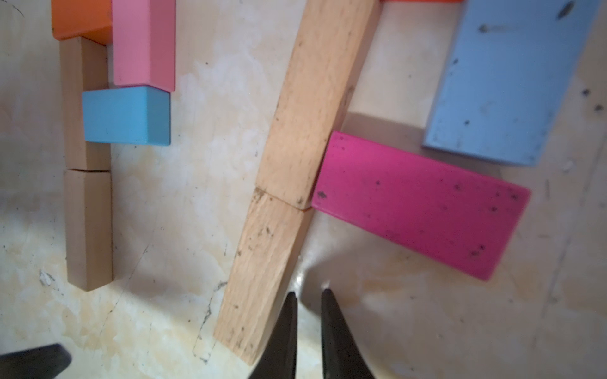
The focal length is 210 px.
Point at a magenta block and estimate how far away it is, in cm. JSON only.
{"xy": [416, 207], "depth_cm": 6.9}
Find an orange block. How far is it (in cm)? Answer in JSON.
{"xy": [80, 17], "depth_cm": 12.3}
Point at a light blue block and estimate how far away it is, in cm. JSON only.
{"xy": [506, 82], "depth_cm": 5.9}
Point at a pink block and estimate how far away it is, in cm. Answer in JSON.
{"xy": [142, 43], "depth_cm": 10.7}
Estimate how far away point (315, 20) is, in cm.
7.7
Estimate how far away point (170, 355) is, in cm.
14.0
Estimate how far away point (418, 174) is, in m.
0.07
